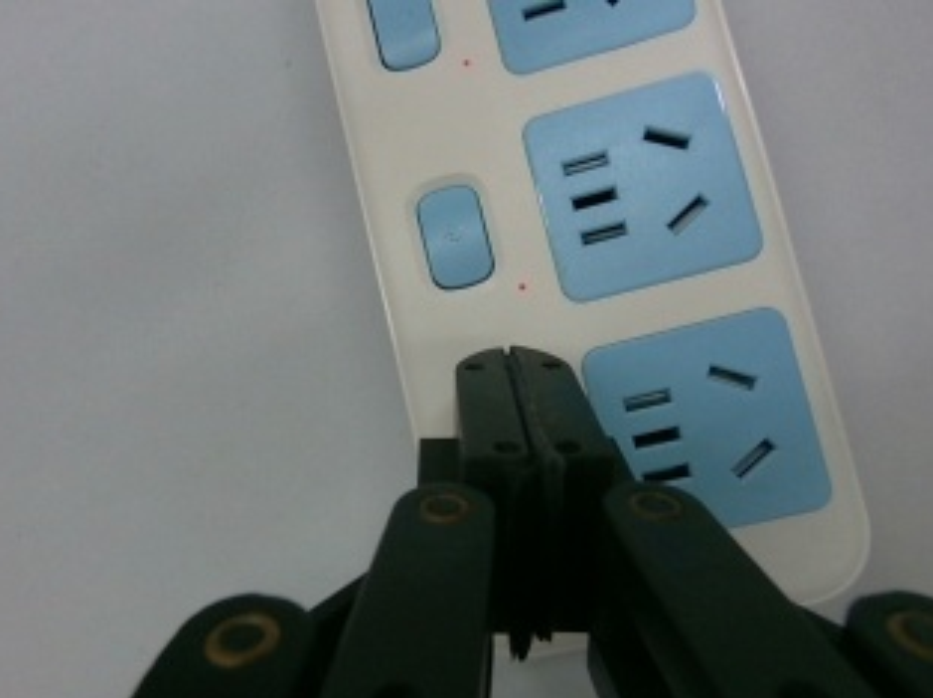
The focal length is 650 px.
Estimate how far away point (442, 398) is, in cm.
11.5
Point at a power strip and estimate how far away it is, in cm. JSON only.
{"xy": [576, 222], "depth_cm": 11.3}
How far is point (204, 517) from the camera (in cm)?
15.0
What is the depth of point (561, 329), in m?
0.112
